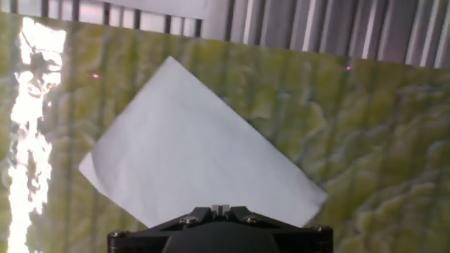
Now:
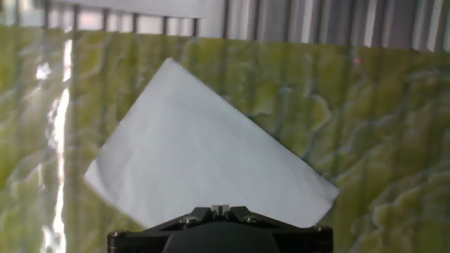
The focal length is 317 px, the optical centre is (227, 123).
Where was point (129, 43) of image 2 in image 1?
[131, 40]
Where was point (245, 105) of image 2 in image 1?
[243, 108]
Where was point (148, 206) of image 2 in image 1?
[140, 201]
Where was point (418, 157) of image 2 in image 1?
[404, 168]
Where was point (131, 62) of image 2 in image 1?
[132, 58]
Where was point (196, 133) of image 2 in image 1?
[193, 133]
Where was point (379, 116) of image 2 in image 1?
[370, 126]
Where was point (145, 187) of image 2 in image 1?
[139, 183]
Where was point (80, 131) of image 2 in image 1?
[76, 123]
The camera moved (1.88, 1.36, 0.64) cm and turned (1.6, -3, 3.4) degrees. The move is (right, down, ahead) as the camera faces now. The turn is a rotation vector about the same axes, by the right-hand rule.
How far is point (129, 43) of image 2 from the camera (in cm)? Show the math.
Same point in image 1: (131, 40)
Lens distortion: small
Corrected for the turn = (131, 40) rotated by (-1.6, 3, -3.4) degrees = (145, 56)
Disparity in x = 145 - 129 = 16 px
Pixels from centre = 145 - 227 = -82 px
Depth = (focal length * move right - pixels from centre * move ahead) / disparity = (317 * 1.88 - (-82) * 0.64) / 16 = (595.96 - (-52.48)) / 16 = 648.44 / 16 = 40.5 cm
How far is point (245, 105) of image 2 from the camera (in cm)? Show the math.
Same point in image 1: (243, 108)
Lens distortion: small
Corrected for the turn = (243, 108) rotated by (-1.6, 3, -3.4) degrees = (259, 115)
Disparity in x = 259 - 245 = 14 px
Pixels from centre = 259 - 227 = 32 px
Depth = (focal length * move right - pixels from centre * move ahead) / disparity = (317 * 1.88 - 32 * 0.64) / 14 = (595.96 - 20.48) / 14 = 575.48 / 14 = 41.1 cm
